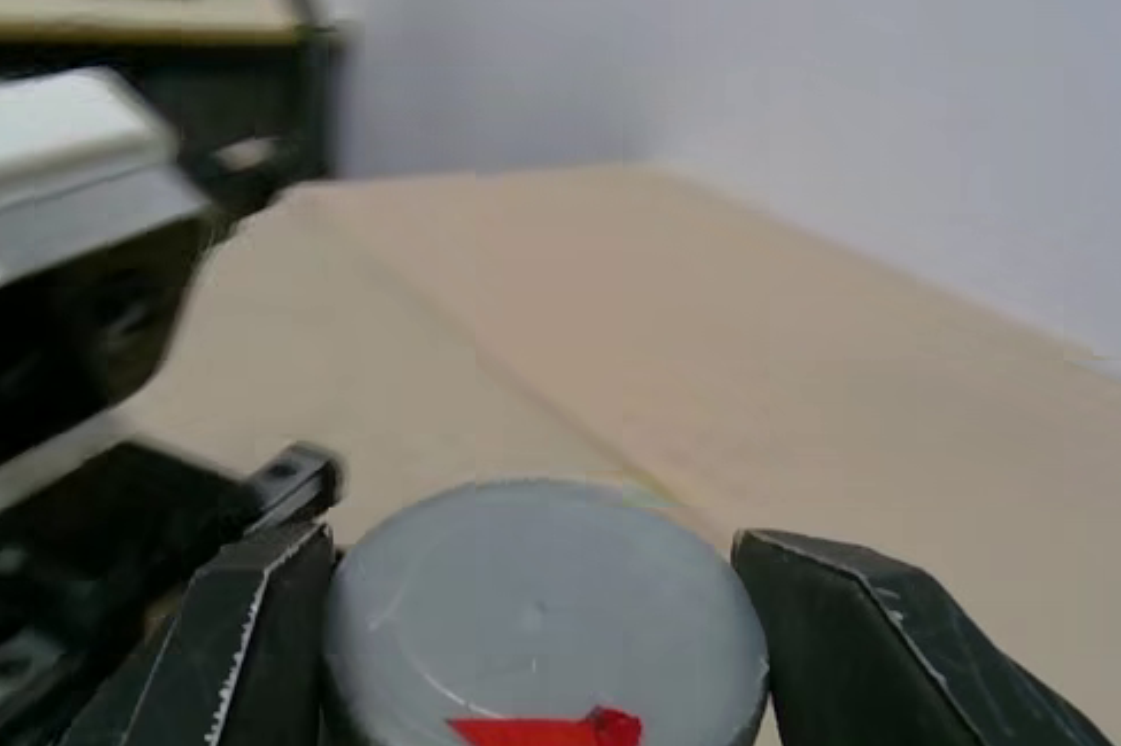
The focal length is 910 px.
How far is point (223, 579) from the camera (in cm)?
8.1
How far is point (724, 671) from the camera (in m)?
0.087
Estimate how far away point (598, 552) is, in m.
0.099
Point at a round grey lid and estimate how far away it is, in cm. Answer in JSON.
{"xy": [536, 609], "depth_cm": 9.2}
